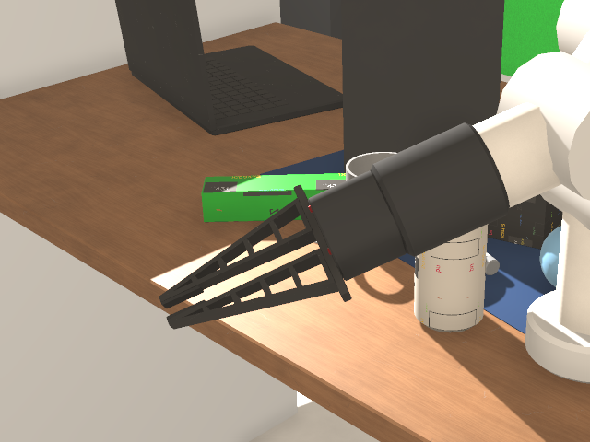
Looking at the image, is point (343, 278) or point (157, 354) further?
point (157, 354)

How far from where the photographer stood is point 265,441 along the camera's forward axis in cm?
219.1

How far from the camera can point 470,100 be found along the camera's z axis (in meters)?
1.180

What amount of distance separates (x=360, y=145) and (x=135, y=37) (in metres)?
0.495

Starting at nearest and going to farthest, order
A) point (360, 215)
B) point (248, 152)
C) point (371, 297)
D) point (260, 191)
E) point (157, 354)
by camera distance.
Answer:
1. point (360, 215)
2. point (371, 297)
3. point (260, 191)
4. point (248, 152)
5. point (157, 354)

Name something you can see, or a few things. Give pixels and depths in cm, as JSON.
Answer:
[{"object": "laptop", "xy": [232, 73], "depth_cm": 159.0}]

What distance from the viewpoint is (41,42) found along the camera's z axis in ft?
5.167

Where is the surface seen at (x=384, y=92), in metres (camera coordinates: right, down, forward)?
(0.102, -0.146, 1.187)

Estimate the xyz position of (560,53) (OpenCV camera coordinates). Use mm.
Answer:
(187, -118, 739)

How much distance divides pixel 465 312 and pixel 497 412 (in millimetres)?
117

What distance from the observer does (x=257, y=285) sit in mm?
724

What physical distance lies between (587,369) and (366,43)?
1.563ft

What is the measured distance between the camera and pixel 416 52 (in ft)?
3.813

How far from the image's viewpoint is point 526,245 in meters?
1.074

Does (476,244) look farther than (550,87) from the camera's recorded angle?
Yes

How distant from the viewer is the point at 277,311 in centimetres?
97.9

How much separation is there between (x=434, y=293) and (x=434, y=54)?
1.151 ft

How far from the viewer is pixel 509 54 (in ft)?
13.868
